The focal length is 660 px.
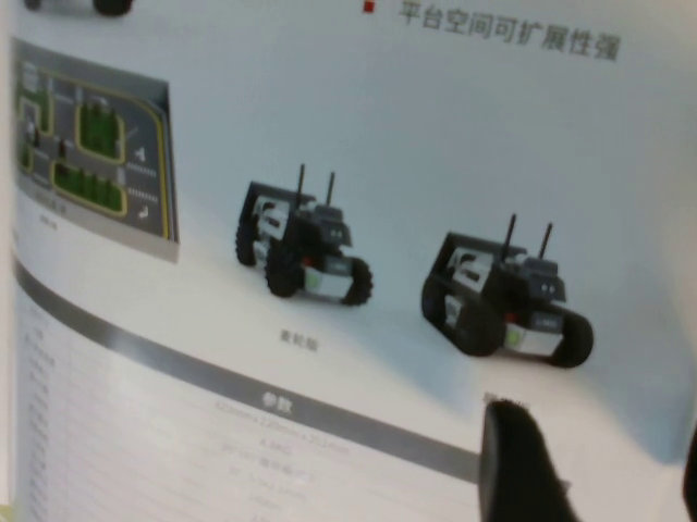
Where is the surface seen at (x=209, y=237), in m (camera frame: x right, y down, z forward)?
(-0.030, -0.009, 0.148)

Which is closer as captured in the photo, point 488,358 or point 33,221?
point 488,358

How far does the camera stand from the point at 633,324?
0.118m

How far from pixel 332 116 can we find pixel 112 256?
0.069m

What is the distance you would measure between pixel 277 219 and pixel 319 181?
1.3 centimetres

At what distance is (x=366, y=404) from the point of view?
0.143m

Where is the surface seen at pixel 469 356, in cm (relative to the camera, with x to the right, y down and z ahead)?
(2.5, 1.6, 13.1)

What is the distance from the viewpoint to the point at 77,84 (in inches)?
6.12

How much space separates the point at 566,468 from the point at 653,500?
0.63 inches

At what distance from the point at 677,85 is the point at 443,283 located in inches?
2.04

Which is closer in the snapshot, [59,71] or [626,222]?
[626,222]

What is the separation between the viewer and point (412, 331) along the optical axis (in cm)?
13.5

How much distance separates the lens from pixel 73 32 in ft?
0.499

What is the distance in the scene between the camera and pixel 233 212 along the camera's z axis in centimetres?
14.3

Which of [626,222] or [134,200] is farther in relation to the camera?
[134,200]

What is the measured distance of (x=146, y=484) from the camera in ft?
0.580

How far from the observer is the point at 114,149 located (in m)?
0.154
